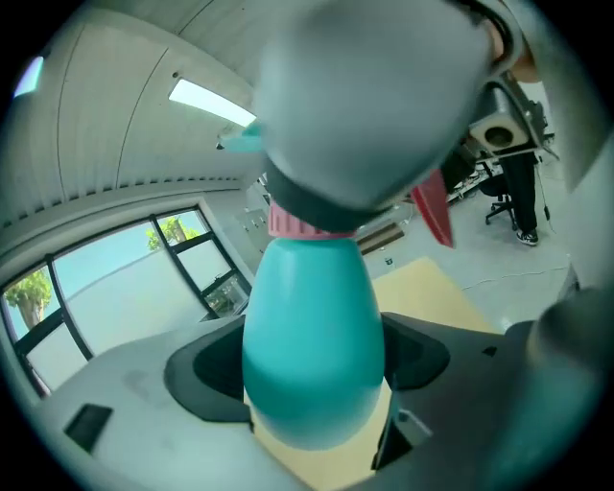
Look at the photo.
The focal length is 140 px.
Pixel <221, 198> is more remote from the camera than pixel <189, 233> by 0.5 meters.
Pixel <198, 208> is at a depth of 2.5 meters.
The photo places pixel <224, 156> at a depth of 2.2 meters.
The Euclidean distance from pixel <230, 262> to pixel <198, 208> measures 1.3 meters.
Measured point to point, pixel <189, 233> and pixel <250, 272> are 1.4 meters apart.
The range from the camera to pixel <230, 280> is 2.6 meters.
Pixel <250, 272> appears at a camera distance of 2.6 meters.
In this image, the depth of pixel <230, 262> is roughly 2.6 meters.
